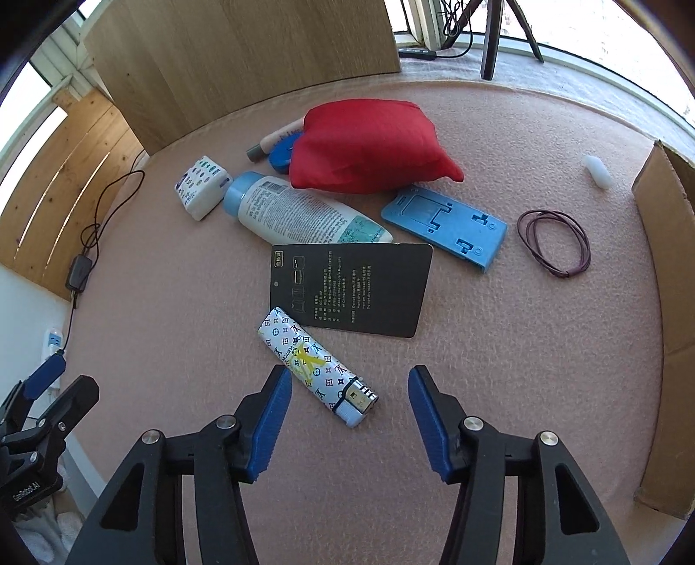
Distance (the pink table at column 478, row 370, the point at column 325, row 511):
115 mm
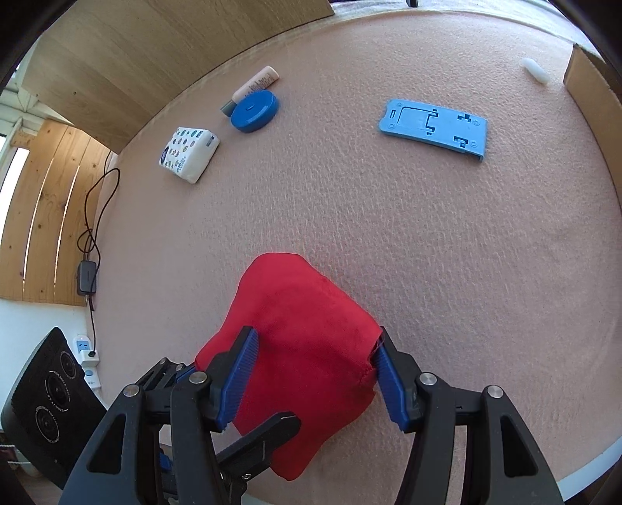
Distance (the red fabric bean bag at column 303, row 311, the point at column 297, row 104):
180 mm
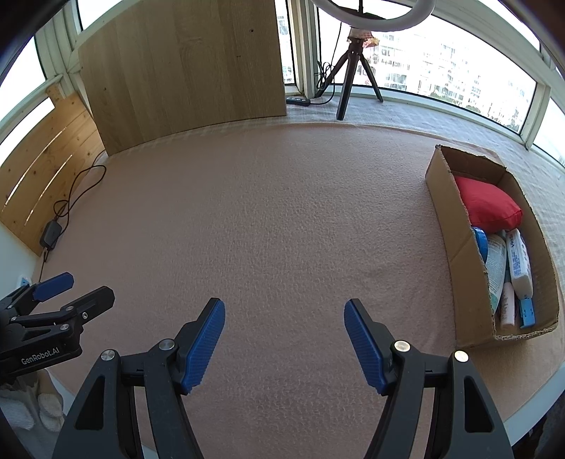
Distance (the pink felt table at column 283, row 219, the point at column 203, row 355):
193 mm
